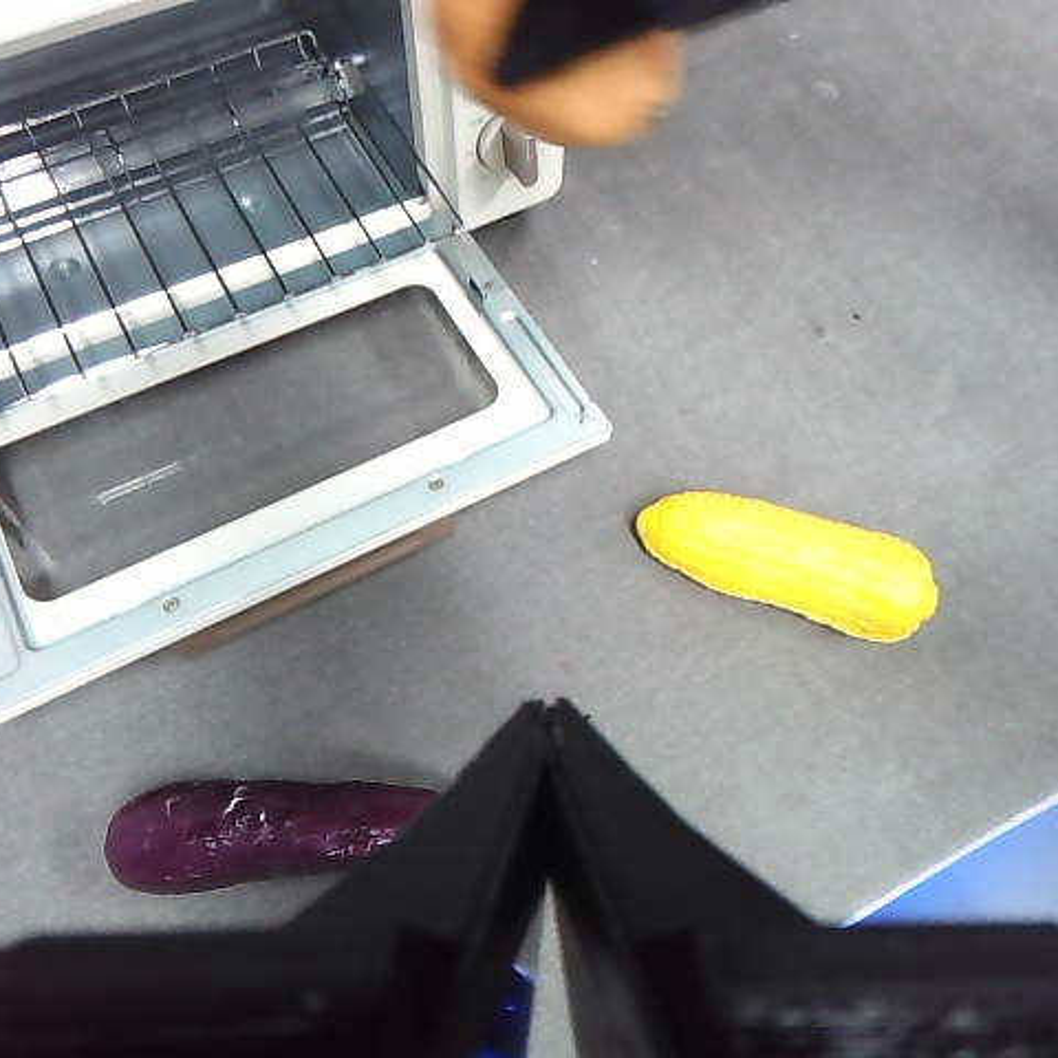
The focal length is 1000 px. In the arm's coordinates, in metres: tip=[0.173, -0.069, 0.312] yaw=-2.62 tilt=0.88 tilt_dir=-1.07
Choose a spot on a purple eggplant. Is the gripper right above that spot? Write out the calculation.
Purple eggplant: at (254, 834)
Where the gripper would land: (538, 1003)
Gap right in the image ≈ -0.108 m
Gap up in the image ≈ 0.055 m
Image right, in the arm's axes = (cos(yaw), sin(yaw)) = (cos(-2.62), sin(-2.62)) = (-0.867, -0.498)
Image up, in the arm's axes = (-sin(yaw), cos(yaw)) = (0.498, -0.867)
Move = gap right × image right + gap up × image up = -0.108 × (-0.867, -0.498) + 0.055 × (0.498, -0.867) = (0.121, 0.006) m
Target = tip + move = (0.173, -0.069) + (0.121, 0.006) = (0.294, -0.063) m
Length of the move = √(0.121² + 0.006²) = 0.121 m
Lined up (within 0.02 m)? 0.121 ≥ 0.02, so no
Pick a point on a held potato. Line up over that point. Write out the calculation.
Held potato: at (574, 73)
Where the gripper would land: (538, 1003)
Gap right in the image ≈ 0.008 m
Gap up in the image ≈ 0.183 m
Image right, in the arm's axes = (cos(yaw), sin(yaw)) = (cos(-2.62), sin(-2.62)) = (-0.867, -0.498)
Image up, in the arm's axes = (-sin(yaw), cos(yaw)) = (0.498, -0.867)
Move = gap right × image right + gap up × image up = 0.008 × (-0.867, -0.498) + 0.183 × (0.498, -0.867) = (0.084, -0.163) m
Target = tip + move = (0.173, -0.069) + (0.084, -0.163) = (0.257, -0.232) m
Length of the move = √(0.084² + (-0.163)²) = 0.183 m
Lined up before moving (within 0.02 m)? 0.183 ≥ 0.02, so no
